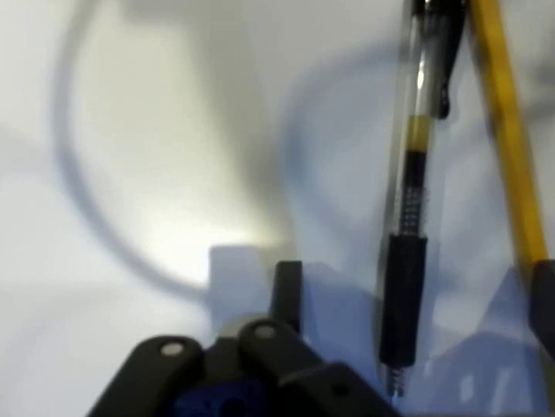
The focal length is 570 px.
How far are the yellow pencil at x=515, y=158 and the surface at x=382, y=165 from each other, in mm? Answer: around 39 millimeters
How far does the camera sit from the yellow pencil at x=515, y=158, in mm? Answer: around 163 millimeters
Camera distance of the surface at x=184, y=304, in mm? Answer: around 174 millimeters
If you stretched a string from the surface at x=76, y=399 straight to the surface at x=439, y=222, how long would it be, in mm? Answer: around 124 millimeters
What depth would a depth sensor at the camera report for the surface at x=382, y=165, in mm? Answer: around 168 millimeters
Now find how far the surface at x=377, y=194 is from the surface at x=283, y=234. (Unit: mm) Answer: around 31 millimeters
